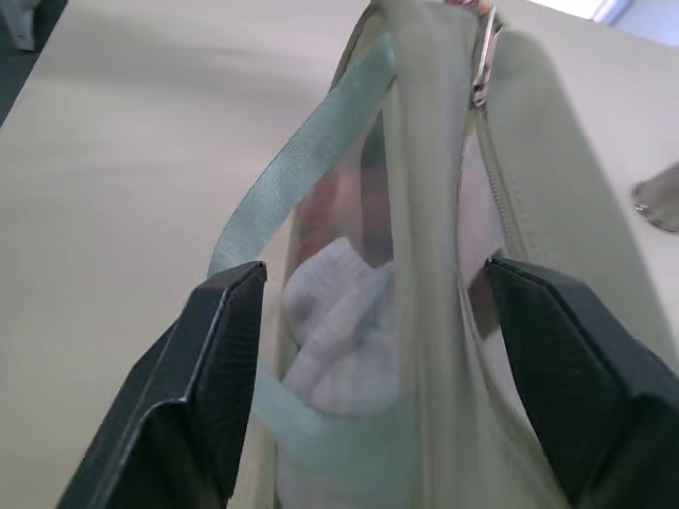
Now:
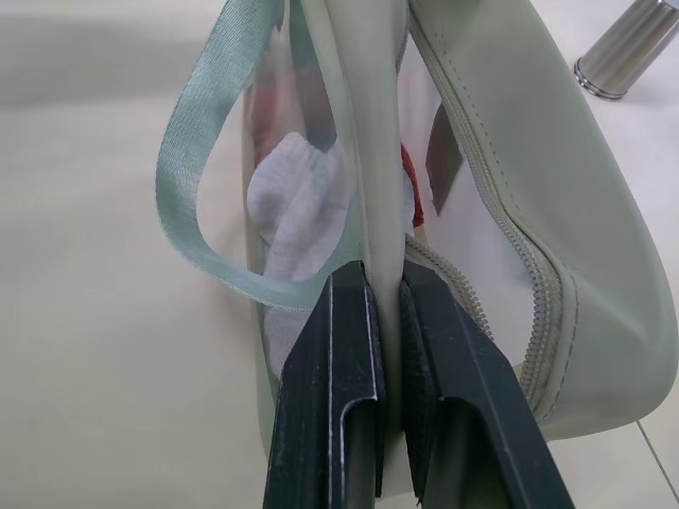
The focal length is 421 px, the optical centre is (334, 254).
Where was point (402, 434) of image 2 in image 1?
on the gripper
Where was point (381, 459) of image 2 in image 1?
on the gripper
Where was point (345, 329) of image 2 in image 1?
on the gripper
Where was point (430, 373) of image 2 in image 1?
on the gripper
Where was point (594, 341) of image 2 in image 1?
out of view
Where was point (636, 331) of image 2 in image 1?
out of view
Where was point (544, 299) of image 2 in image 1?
out of view
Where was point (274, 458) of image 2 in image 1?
on the gripper
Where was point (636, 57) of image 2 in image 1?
out of view
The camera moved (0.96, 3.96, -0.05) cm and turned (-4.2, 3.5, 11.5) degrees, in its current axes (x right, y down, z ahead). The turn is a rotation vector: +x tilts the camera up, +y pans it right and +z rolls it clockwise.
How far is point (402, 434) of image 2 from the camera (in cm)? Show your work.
Match in image 1: it moves with the camera, so can't triangulate
Estimated depth ≈ 7.3 cm
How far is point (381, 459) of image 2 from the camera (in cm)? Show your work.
Match in image 1: it moves with the camera, so can't triangulate
Estimated depth ≈ 6.3 cm
